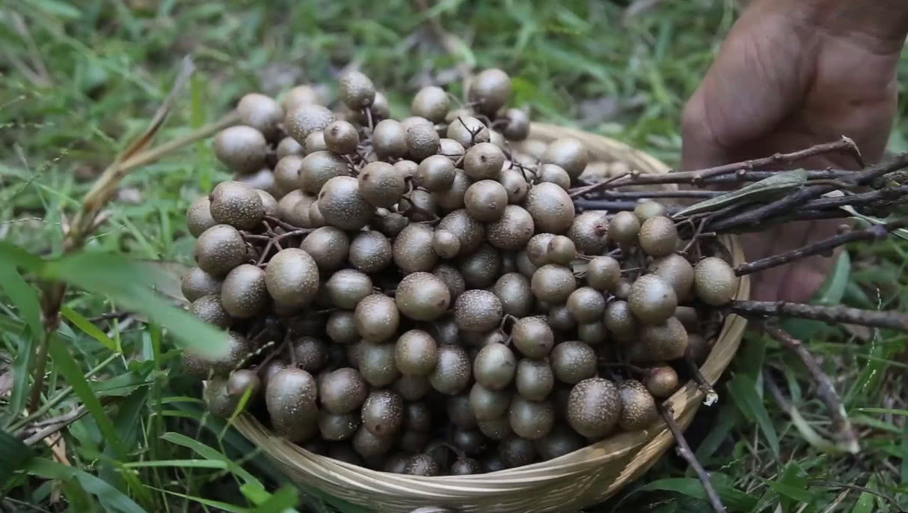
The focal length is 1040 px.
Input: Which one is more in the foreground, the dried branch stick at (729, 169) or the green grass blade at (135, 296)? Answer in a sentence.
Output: It's the green grass blade.
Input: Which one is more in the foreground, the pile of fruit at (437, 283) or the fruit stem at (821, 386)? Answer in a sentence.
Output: It's the fruit stem.
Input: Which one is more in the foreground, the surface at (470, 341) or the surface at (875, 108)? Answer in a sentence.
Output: It's the surface at (470, 341).
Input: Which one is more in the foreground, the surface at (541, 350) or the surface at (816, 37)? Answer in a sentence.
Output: It's the surface at (541, 350).
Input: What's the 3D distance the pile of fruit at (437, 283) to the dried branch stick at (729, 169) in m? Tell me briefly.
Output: About 0.147 m apart.
